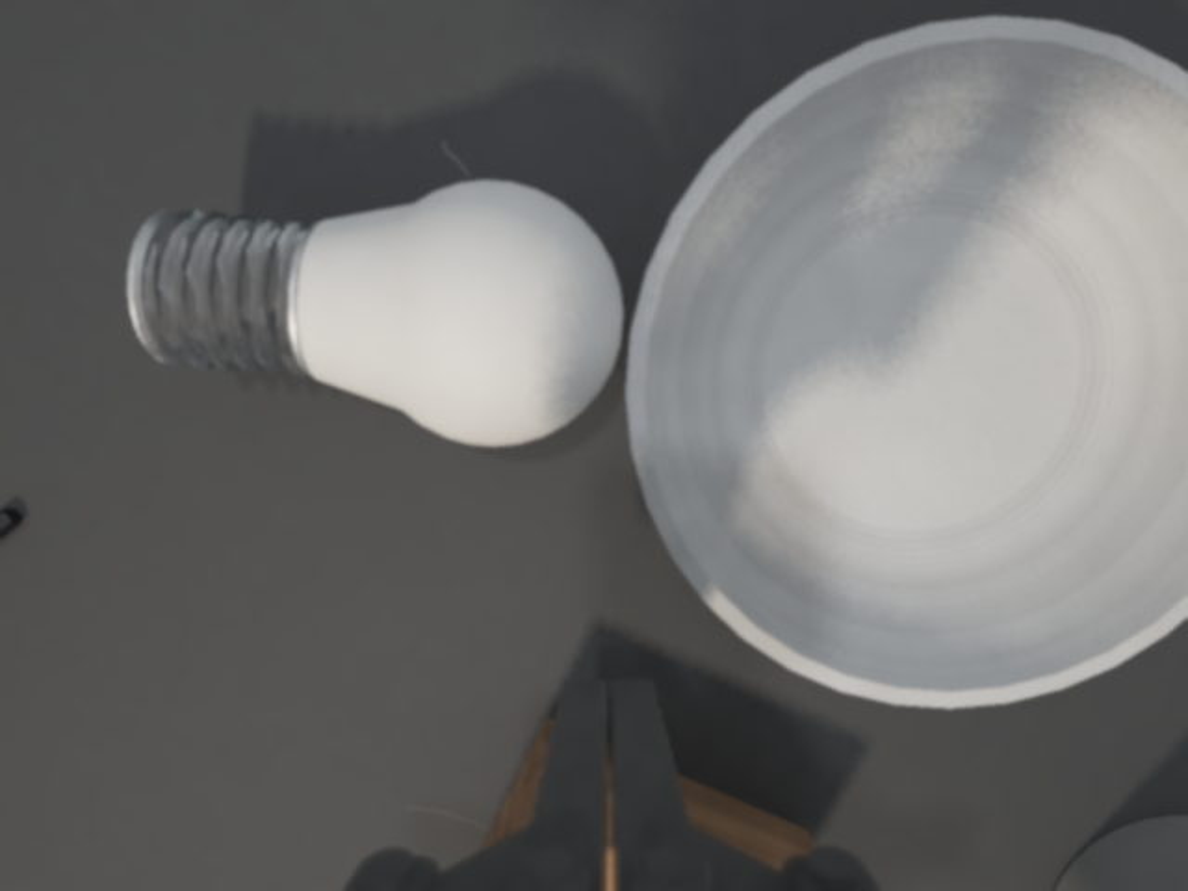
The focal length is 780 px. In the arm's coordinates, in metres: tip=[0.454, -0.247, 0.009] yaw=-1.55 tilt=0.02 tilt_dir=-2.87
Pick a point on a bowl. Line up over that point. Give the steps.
Bowl: at (932, 364)
Going straight down, the gripper lands at: (606, 619)
Gap right in the image: about 0.061 m
Gap up in the image: about 0.052 m
Image right, in the arm's axes = (cos(yaw), sin(yaw)) = (cos(-1.55), sin(-1.55)) = (0.021, -1.000)
Image up, in the arm's axes = (-sin(yaw), cos(yaw)) = (1.000, 0.021)
Move = gap right * image right + gap up * image up = 0.061 * (0.021, -1.000) + 0.052 * (1.000, 0.021) = (0.053, -0.060) m
Target = tip + move = (0.454, -0.247) + (0.053, -0.060) = (0.507, -0.307) m
Distance to move = sqrt(0.053^2 + (-0.060)^2) = 0.080 m
Lined up already (within 0.02 m)? 0.080 >= 0.02, so no
